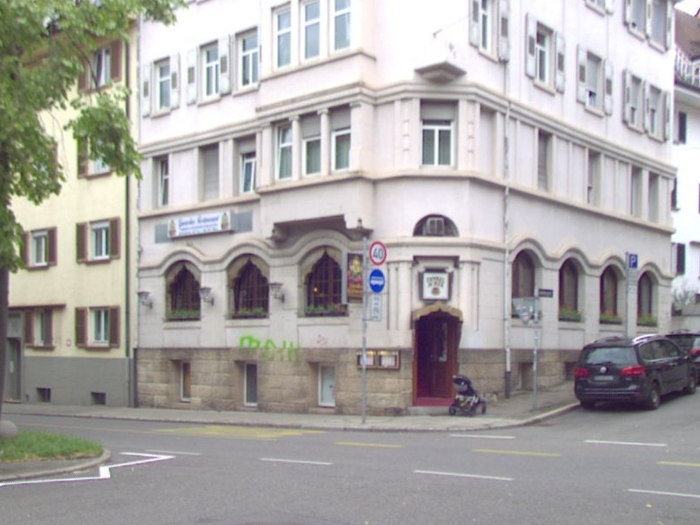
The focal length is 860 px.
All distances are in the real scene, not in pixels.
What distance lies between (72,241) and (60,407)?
19.2ft

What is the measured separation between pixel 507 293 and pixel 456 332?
3838mm

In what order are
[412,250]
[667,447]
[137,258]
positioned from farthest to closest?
[137,258] → [412,250] → [667,447]

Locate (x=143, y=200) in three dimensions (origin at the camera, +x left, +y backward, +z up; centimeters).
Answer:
(691, -2890, 199)

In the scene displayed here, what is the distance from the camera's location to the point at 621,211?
30932 millimetres

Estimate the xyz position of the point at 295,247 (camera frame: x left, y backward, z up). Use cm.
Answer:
(151, -2399, 38)

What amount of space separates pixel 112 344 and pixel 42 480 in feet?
57.0

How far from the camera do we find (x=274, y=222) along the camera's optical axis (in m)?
23.8

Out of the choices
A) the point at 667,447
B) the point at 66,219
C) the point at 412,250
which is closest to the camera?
the point at 667,447

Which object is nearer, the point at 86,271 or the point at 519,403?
the point at 519,403

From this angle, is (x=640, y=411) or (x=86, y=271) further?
(x=86, y=271)

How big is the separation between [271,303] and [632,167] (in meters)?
14.5

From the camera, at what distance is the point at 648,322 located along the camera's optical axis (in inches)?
1248

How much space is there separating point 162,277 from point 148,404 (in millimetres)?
4051

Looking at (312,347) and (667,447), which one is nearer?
(667,447)

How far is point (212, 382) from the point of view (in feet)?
84.0

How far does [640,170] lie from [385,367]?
1467 cm

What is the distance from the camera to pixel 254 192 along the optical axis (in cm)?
2424

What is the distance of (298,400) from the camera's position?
940 inches

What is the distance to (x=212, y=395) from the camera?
25.6m

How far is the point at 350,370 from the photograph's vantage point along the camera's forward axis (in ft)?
73.6

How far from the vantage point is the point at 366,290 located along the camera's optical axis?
20.8 m

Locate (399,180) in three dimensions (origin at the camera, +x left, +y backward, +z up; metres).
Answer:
(-1.24, -22.17, 2.00)
